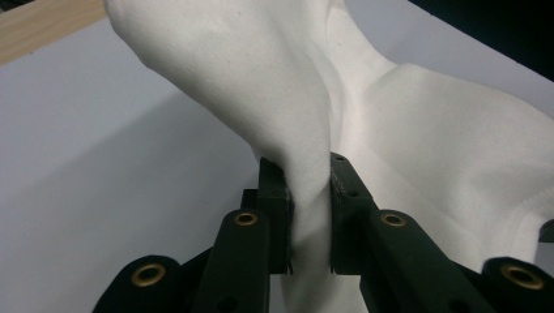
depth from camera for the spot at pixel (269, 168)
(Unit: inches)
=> 3.6
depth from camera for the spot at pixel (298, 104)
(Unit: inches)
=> 3.4
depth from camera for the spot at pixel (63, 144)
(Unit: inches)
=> 9.1
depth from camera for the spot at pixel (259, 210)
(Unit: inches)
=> 2.9
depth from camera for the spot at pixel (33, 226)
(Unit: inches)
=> 7.9
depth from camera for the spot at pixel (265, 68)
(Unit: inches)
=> 3.2
